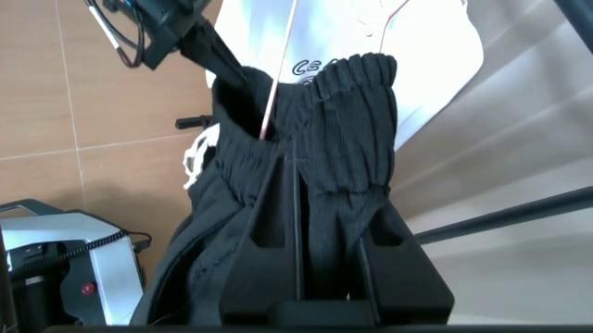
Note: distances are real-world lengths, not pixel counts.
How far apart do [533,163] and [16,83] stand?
161.4cm

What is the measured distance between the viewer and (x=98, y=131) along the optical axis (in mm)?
1162

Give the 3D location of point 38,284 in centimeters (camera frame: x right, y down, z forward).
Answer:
(-70.0, 32.2, 79.7)

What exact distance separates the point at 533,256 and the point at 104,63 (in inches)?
62.87

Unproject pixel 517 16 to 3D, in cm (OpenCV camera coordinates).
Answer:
(38.3, -26.0, 50.8)

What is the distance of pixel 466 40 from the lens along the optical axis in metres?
0.556

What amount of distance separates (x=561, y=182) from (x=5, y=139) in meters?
1.560

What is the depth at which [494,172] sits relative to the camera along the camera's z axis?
0.592 m

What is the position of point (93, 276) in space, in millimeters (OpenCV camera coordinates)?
(-563, 306, 817)

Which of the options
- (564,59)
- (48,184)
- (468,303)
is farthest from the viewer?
(48,184)

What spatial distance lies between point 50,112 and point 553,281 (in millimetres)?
1585

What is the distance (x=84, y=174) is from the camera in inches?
42.78

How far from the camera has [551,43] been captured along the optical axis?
468 mm

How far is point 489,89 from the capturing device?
570 millimetres

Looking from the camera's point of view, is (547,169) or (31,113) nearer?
(547,169)

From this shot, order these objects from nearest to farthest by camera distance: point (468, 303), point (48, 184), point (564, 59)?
point (564, 59), point (468, 303), point (48, 184)

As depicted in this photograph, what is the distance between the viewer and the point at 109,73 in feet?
4.148

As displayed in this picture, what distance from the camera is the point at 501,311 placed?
2.171 ft

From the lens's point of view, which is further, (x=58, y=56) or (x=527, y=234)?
(x=58, y=56)

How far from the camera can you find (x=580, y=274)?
1.705 ft

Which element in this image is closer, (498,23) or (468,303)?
(498,23)

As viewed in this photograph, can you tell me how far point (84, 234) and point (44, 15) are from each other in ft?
3.383

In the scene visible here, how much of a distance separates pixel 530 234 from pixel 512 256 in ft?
0.223
